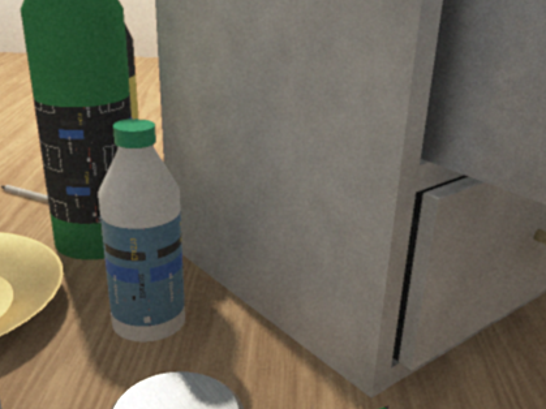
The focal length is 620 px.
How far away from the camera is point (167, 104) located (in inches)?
22.76

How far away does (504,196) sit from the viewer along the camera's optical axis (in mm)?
442

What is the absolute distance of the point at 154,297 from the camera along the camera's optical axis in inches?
19.06

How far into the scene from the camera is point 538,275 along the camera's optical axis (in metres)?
0.530

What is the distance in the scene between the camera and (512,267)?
19.37 inches

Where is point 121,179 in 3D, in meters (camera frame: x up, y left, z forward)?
(0.018, 0.110, 0.451)

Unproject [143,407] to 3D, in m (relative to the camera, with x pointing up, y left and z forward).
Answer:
(-0.126, 0.080, 0.384)

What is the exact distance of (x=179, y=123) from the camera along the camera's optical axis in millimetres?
569

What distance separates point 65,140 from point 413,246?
0.329 m

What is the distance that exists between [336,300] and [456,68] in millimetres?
183

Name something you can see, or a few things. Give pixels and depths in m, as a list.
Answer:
- bottle [142, 237]: 0.460 m

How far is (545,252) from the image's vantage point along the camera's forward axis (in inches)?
20.52

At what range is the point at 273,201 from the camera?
1.587 ft
